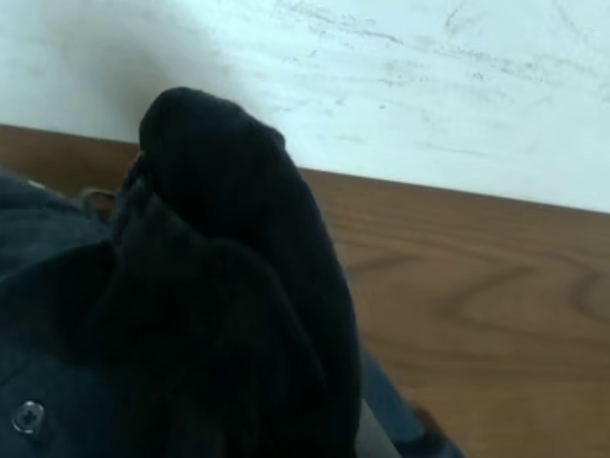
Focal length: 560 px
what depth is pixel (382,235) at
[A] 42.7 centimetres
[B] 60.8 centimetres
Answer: [A]
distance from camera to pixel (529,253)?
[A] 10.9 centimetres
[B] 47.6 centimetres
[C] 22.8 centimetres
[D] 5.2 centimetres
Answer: [B]
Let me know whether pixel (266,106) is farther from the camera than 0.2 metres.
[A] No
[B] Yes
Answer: [B]
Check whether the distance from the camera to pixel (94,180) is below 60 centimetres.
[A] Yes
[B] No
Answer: [A]
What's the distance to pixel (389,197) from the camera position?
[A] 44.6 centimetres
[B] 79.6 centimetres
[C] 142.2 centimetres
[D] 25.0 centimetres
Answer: [A]
